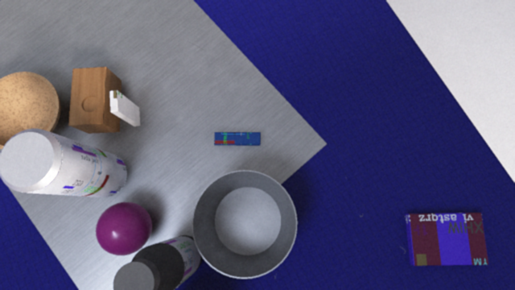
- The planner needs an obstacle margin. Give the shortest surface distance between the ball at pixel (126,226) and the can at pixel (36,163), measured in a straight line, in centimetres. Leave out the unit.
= 1.7
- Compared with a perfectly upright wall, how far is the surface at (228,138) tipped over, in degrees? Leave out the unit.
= 90
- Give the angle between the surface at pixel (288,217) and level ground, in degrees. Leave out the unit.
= 76
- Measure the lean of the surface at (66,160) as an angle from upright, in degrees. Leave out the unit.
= 0
